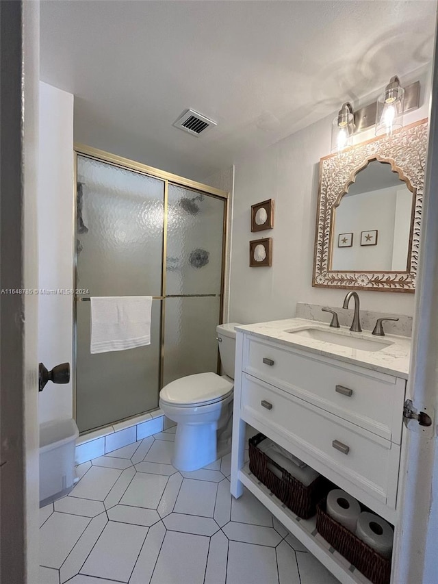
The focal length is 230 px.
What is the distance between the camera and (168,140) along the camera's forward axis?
5.71 feet

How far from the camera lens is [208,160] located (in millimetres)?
2049

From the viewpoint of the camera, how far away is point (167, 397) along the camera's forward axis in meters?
1.39

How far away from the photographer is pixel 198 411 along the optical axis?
1.36 meters

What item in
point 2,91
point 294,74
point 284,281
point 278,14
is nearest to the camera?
point 2,91

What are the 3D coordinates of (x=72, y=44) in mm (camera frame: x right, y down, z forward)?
(-656, -1109, 1050)

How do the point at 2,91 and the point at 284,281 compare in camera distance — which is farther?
the point at 284,281

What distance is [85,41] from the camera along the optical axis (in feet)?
3.40

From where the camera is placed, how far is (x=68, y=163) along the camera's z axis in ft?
4.36

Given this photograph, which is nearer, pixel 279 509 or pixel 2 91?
pixel 2 91

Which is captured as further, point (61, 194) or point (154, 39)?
point (61, 194)

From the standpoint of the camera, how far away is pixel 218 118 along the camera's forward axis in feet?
4.89

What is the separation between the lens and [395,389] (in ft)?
2.30

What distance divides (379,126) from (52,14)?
151cm

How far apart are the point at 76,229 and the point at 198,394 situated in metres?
1.27

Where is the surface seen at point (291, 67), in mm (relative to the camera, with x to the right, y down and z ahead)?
(348, -1071, 1116)

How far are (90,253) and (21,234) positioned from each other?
1392mm

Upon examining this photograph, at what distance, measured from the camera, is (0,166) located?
0.27 m

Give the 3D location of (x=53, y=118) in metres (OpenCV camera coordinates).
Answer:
(-0.91, -0.95, 1.28)

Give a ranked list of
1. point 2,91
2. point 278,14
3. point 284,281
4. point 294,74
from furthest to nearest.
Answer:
1. point 284,281
2. point 294,74
3. point 278,14
4. point 2,91

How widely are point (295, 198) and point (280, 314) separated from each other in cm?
81

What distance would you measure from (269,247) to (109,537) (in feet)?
5.89

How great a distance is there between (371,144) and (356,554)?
5.84ft
